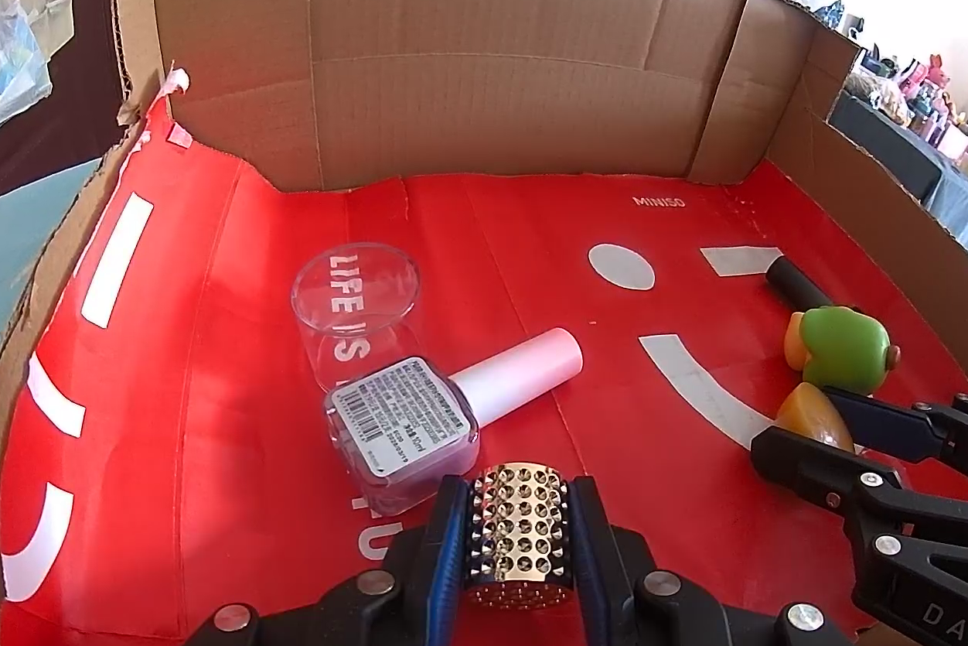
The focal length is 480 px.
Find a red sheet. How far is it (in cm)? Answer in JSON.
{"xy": [207, 486], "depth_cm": 10.5}
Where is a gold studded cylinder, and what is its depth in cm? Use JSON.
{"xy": [516, 566], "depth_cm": 9.7}
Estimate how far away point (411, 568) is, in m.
0.084
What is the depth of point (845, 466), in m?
0.115
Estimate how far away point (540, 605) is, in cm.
10.6
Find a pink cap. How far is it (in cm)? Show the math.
Pixel: (533, 367)
Endpoints: (508, 349), (534, 398)
Size in pixels = sqrt((534 - 508)^2 + (398 - 349)^2) = 55 px
True size: about 1.6 cm
Depth = focal length * true size / size in pixels = 480 * 1.6 / 55 = 14.0 cm
